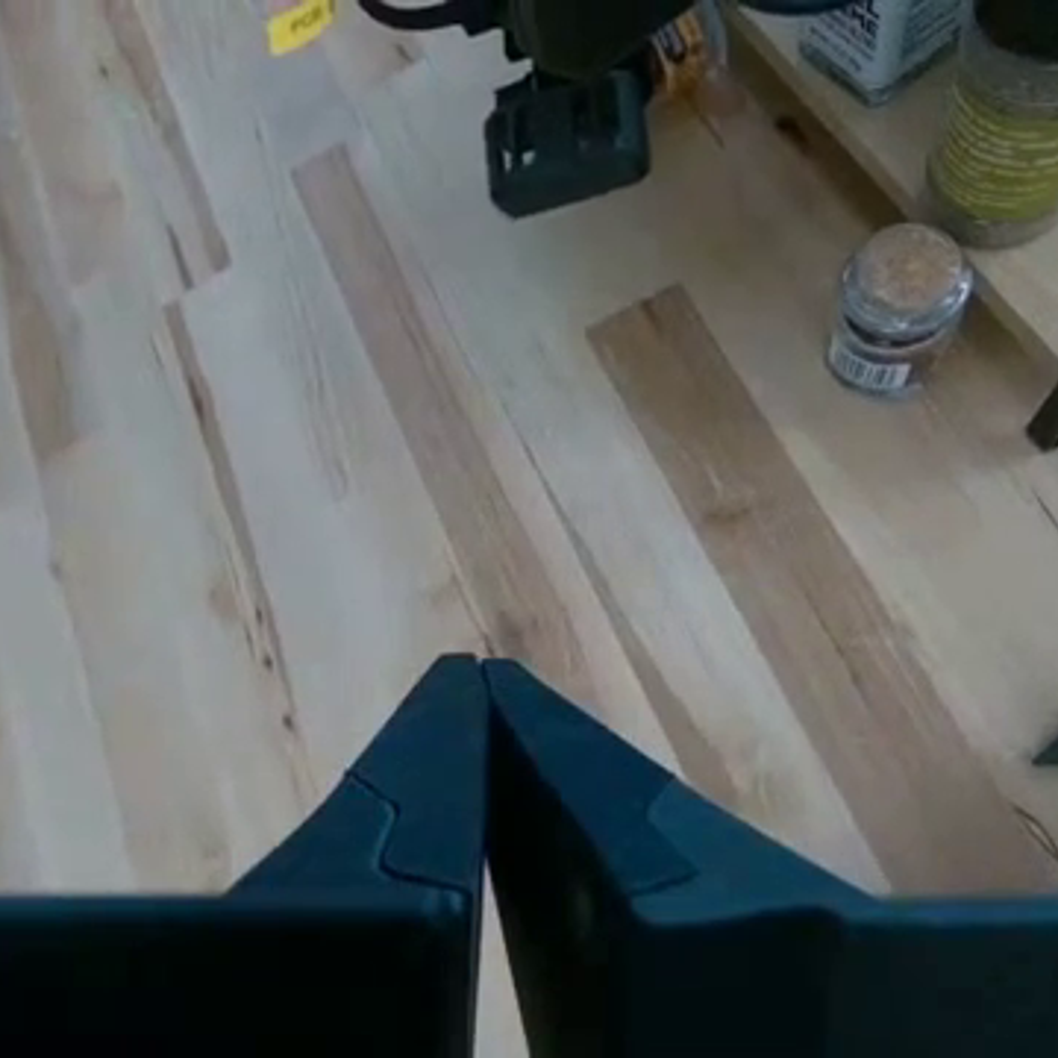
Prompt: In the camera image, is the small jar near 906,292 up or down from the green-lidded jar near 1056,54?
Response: down

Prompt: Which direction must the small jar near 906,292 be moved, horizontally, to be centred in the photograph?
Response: left

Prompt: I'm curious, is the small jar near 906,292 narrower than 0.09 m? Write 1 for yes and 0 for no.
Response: 1

